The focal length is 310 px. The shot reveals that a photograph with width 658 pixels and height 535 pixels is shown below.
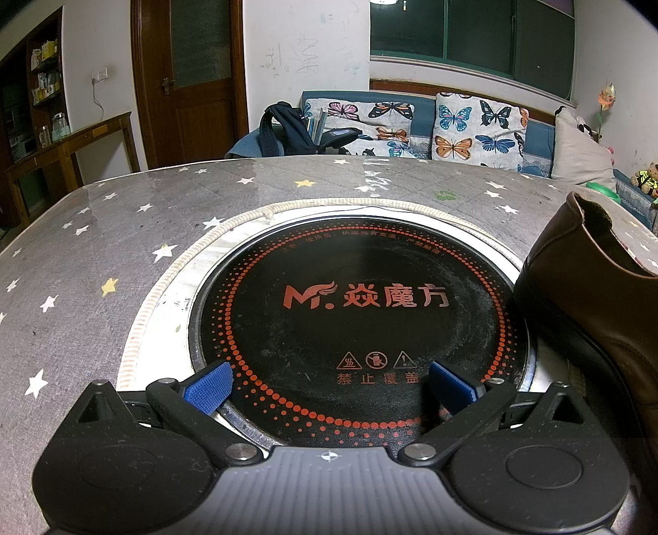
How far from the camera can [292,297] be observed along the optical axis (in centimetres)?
20.5

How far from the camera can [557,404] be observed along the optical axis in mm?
69

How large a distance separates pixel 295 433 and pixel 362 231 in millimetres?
191

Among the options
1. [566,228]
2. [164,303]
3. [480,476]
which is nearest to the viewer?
[480,476]

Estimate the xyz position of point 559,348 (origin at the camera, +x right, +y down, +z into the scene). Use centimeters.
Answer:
(15.1, 3.8, 15.7)

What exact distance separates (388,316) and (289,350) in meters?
0.066

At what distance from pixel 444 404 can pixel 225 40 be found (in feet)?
8.080

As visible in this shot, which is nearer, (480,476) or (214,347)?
(480,476)

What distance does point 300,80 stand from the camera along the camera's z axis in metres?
1.600

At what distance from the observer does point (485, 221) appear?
290mm

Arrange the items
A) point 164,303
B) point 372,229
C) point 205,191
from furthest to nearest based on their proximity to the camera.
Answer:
point 205,191, point 372,229, point 164,303

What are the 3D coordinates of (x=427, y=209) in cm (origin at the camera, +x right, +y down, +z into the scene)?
(10.3, -8.6, 30.7)

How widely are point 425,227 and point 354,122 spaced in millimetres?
1507

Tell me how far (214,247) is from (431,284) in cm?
18.3

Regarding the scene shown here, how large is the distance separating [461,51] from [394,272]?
2826 mm

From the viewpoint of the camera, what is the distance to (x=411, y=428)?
13.3 centimetres

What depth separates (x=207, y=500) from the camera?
0.041 meters

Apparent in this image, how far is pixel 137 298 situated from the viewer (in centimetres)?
19.8

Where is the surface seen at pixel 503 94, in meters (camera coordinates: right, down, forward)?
(1.509, -1.700, 1.931)

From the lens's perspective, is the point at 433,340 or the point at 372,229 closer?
the point at 433,340

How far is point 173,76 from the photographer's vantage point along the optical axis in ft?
5.582

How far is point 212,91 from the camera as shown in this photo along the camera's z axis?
1.796 metres

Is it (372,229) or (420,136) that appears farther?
(420,136)
